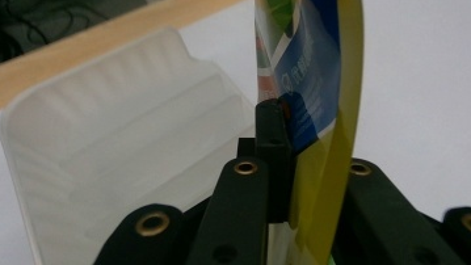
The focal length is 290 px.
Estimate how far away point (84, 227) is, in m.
0.169
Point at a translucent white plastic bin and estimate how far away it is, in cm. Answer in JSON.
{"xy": [121, 133], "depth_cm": 22.6}
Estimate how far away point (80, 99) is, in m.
0.201
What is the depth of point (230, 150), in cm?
24.8
